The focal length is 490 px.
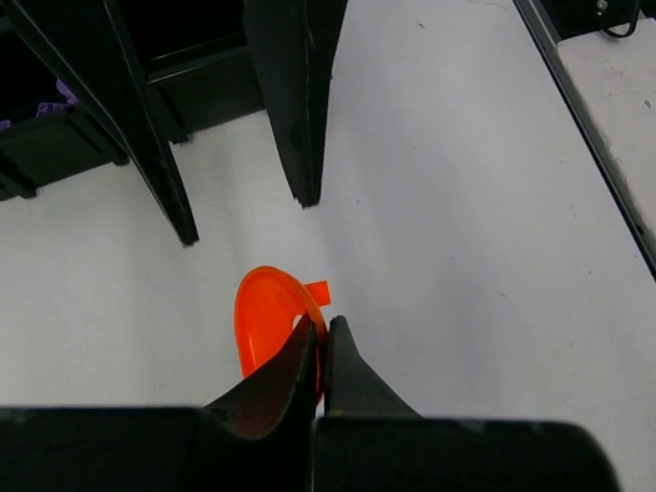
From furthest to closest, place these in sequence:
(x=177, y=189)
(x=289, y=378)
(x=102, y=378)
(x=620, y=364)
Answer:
(x=102, y=378), (x=620, y=364), (x=177, y=189), (x=289, y=378)

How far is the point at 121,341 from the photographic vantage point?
38.9 cm

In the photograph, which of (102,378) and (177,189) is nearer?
(177,189)

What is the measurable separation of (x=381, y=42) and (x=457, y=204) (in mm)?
184

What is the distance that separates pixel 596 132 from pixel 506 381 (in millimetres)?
230

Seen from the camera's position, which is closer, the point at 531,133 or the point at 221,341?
the point at 221,341

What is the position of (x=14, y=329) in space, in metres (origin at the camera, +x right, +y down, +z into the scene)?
(-0.259, 0.069, 0.406)

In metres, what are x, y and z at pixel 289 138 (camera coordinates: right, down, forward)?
(-0.011, -0.031, 0.142)

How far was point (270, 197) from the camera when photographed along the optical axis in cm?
42.1

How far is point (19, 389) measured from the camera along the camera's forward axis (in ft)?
1.265

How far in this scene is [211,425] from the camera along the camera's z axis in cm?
4.1

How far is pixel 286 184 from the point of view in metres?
0.424

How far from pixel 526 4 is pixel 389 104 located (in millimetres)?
170

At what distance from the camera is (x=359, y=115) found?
0.442 meters

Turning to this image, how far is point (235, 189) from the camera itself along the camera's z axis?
0.429m

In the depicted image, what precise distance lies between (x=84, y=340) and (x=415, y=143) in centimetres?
31.9

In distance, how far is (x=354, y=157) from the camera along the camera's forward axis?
0.425 meters

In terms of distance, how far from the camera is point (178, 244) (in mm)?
416

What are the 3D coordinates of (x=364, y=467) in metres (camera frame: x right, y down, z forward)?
(0.002, 0.015, 0.032)

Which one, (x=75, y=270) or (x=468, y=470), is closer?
(x=468, y=470)

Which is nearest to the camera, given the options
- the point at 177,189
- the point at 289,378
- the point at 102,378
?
the point at 289,378

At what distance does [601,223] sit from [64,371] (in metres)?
0.439

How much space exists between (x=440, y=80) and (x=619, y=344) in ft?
0.877
